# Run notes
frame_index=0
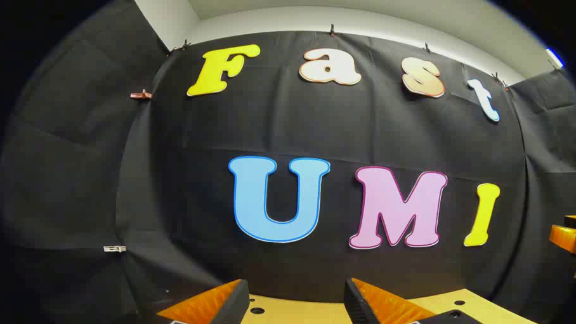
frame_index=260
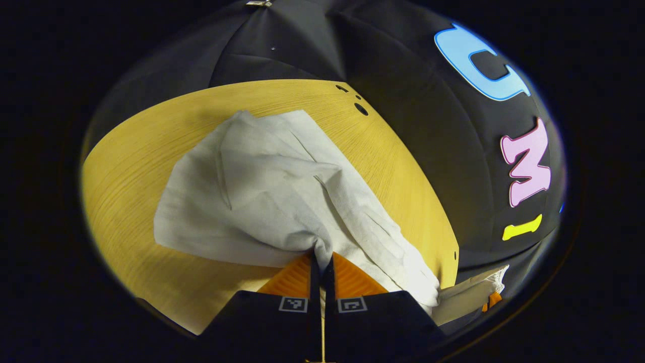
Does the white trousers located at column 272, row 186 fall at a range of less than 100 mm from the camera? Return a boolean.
false
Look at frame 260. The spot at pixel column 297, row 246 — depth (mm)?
Around 128 mm.
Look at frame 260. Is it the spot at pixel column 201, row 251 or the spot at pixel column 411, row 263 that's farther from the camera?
My answer is the spot at pixel column 411, row 263.
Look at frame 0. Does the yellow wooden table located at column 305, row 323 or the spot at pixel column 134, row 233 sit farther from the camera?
The spot at pixel column 134, row 233 is more distant.
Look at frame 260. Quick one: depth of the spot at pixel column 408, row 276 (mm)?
Roughly 204 mm.
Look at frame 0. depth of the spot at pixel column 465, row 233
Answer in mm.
About 507 mm.
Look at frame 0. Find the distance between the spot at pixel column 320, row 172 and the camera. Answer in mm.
I'd say 603 mm.
